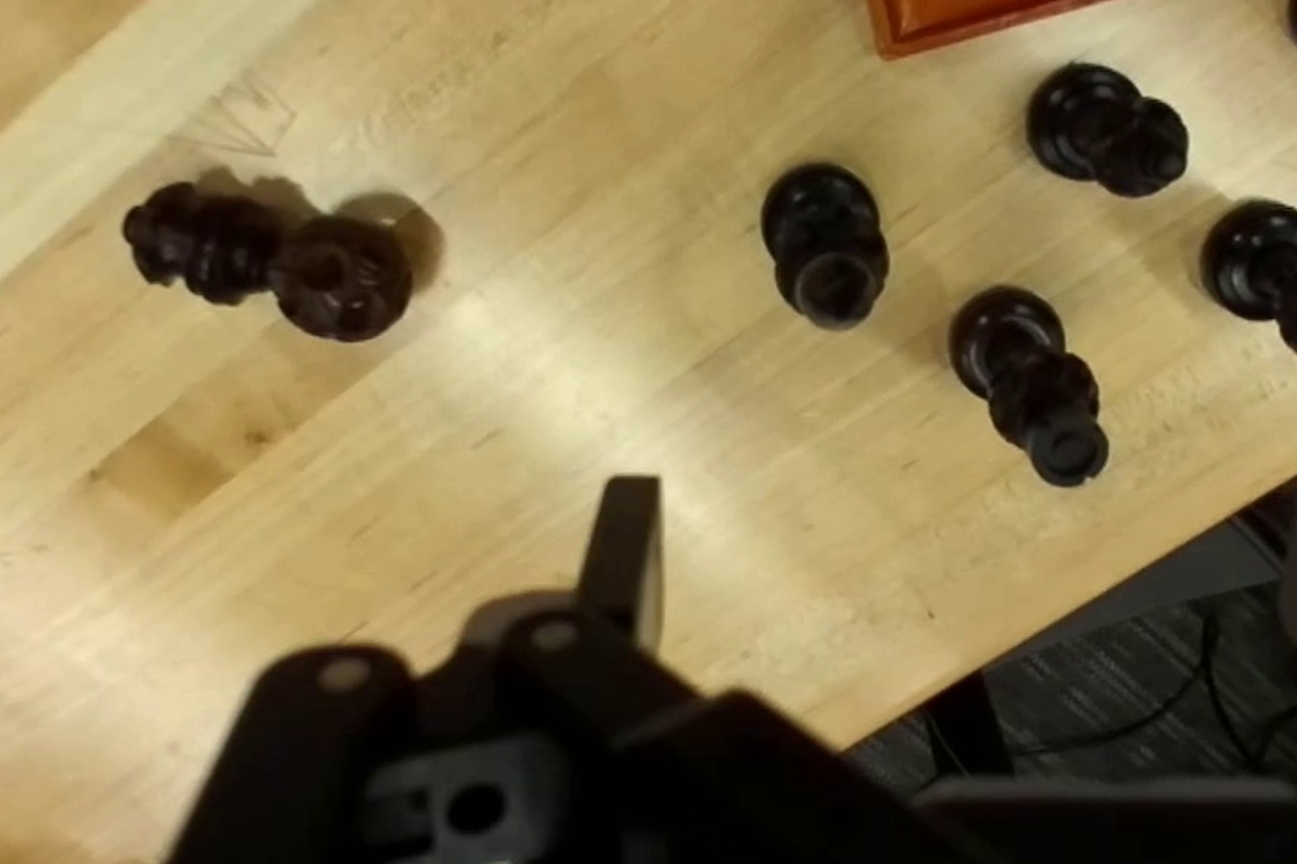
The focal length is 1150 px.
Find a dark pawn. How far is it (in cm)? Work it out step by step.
Location: (1019, 371)
Endpoints: (991, 416), (1079, 357)
Span in pixels = √((1079 − 991)² + (416 − 357)²) = 106 px
Actual span ≈ 2.4 cm
Depth = focal length × actual span ÷ span in pixels = 1150 × 2.4 ÷ 106 = 26.0 cm
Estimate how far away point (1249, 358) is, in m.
0.314
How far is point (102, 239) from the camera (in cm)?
30.7
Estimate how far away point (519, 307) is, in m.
0.314
